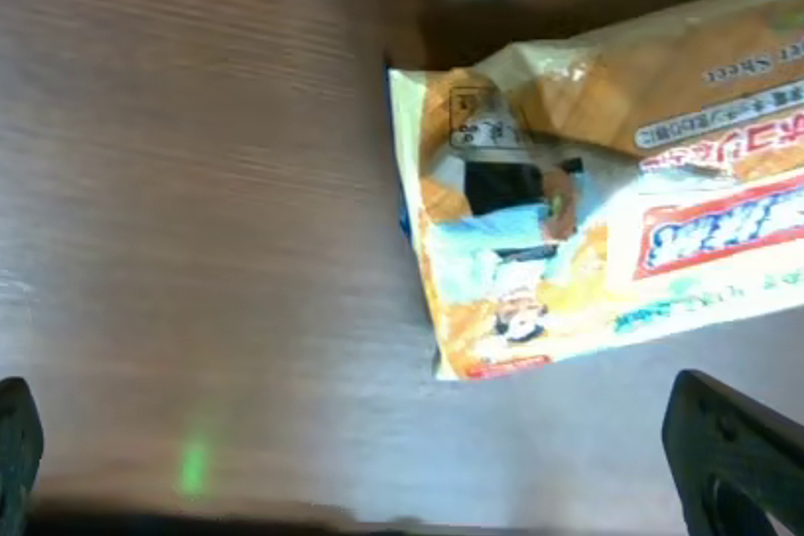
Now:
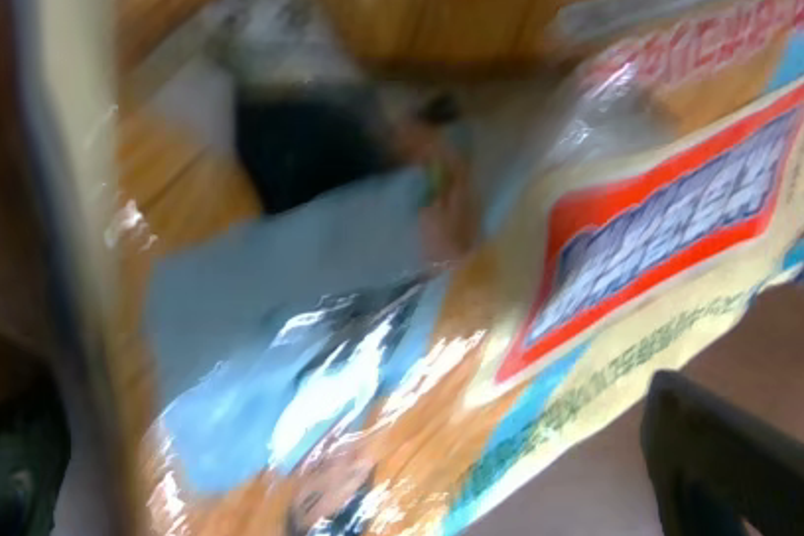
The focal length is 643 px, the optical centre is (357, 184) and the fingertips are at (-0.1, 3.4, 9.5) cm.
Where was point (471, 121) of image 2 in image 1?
[586, 174]
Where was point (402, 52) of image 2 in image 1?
[563, 129]
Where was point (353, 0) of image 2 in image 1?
[540, 101]
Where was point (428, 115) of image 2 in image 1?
[566, 168]
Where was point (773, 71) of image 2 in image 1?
out of view
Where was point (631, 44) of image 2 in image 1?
[677, 143]
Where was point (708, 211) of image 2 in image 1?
out of view
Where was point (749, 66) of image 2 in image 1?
out of view
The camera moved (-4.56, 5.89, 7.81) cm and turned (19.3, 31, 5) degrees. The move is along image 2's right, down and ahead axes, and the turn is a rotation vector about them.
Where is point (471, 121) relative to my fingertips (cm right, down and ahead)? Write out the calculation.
Match in image 1: (586, 174)
Lens distortion: small
Corrected for the turn = (586, 174) rotated by (-19.3, -31, -5) degrees = (235, 394)
Disparity in y = 394 − 121 = 273 px
Pixels from centre = 394 − 184 = 210 px
Depth = (focal length × move down − pixels from centre × move ahead) ÷ disparity = (643 × 5.89 − 210 × 7.81) ÷ 273 = (3787.27 − 1640.1) ÷ 273 = 2147.17 ÷ 273 = 7.9 cm
Right of the camera = (x − centre x) × depth ÷ focal length = (471 − 357) × 7.9 ÷ 643 = 1.4 cm
Down from the camera = (y − centre y) × depth ÷ focal length = (121 − 184) × 7.9 ÷ 643 = -0.8 cm
Offset = (right, down, depth) − fingertips = (1.4, -0.8, 7.9) − (-0.1, 3.4, 9.5) = (1.5, -4.2, -1.6) cm
Would closing now pinch that exact spot? no
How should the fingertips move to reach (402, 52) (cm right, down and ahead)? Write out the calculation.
Match in image 1: (563, 129)
Lens distortion: small
Corrected for the turn = (563, 129) rotated by (-19.3, -31, -5) degrees = (208, 351)
Disparity in y = 351 − 52 = 299 px
Pixels from centre = 351 − 184 = 167 px
Depth = (focal length × move down − pixels from centre × move ahead) ÷ disparity = (643 × 5.89 − 167 × 7.81) ÷ 299 = (3787.27 − 1304.27) ÷ 299 = 2483 ÷ 299 = 8.3 cm
Right of the camera = (x − centre x) × depth ÷ focal length = (402 − 357) × 8.3 ÷ 643 = 0.6 cm
Down from the camera = (y − centre y) × depth ÷ focal length = (52 − 184) × 8.3 ÷ 643 = -1.7 cm
Offset = (right, down, depth) − fingertips = (0.6, -1.7, 8.3) − (-0.1, 3.4, 9.5) = (0.7, -5.1, -1.2) cm
Would closing now pinch that exact spot? no
